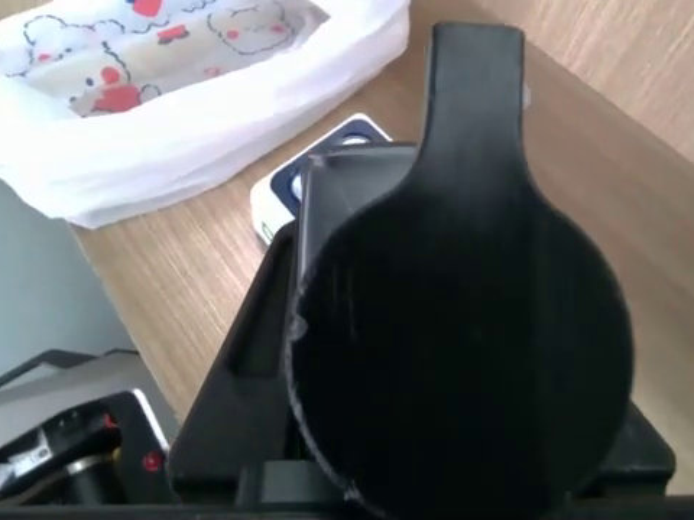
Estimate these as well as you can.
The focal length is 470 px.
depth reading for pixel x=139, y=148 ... 338 millimetres.
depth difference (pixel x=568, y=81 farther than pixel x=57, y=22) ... 114 millimetres.
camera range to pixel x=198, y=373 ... 331 millimetres.
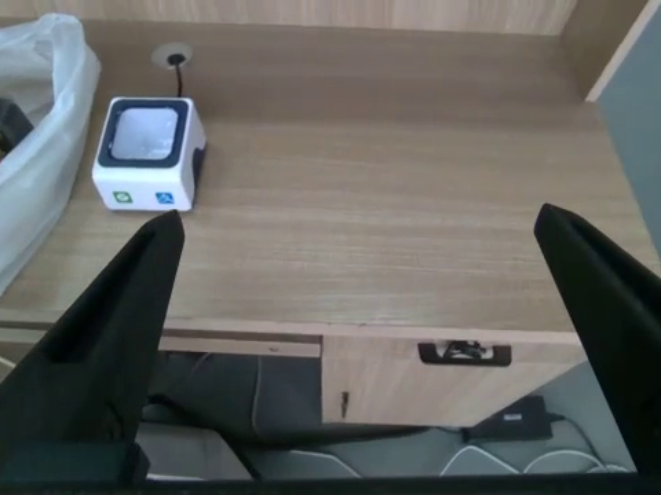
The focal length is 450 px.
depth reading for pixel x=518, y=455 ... 1072 millimetres.
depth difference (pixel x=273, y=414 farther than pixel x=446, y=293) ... 611 millimetres.
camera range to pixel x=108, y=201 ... 485 millimetres.
